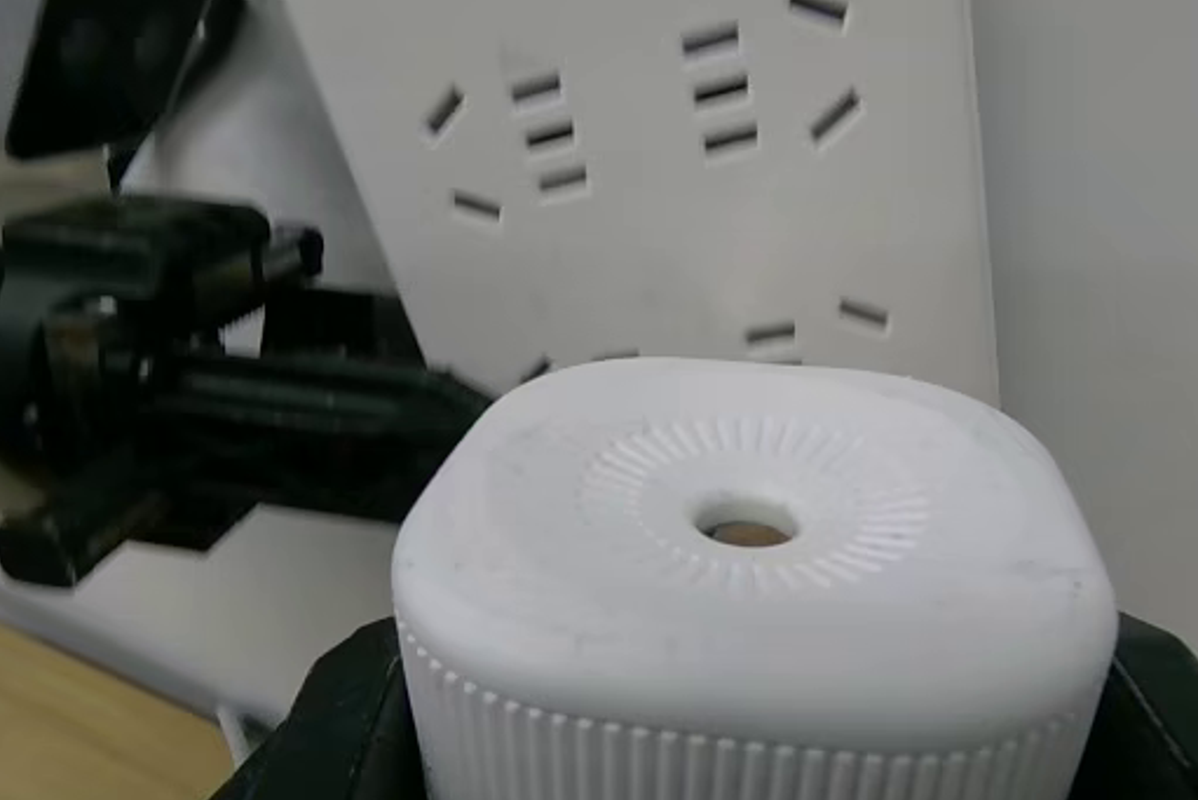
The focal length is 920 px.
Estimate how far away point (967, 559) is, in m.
0.07
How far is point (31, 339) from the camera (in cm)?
14.1
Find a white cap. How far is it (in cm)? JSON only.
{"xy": [749, 784], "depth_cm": 6.2}
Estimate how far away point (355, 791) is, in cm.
6.4
